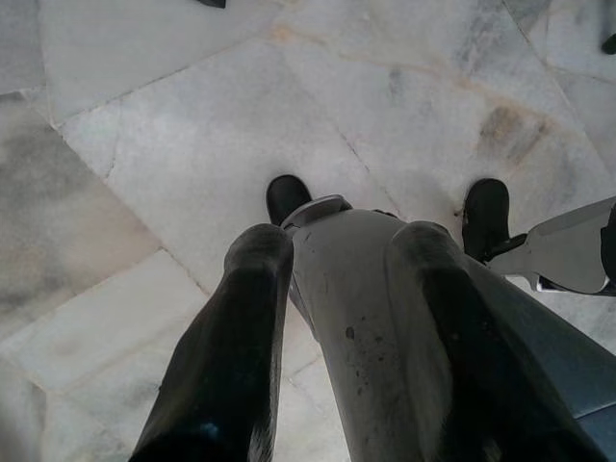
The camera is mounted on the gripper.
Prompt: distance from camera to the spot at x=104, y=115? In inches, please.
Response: 21.5 inches

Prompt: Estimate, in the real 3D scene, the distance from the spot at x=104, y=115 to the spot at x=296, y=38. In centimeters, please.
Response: 29.1 centimeters

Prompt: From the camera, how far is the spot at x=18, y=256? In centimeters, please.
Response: 57.8 centimeters

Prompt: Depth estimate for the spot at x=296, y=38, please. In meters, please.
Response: 0.554 meters

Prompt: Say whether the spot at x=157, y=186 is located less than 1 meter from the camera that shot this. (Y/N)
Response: Y

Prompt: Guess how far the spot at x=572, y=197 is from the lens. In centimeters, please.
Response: 64.1 centimeters

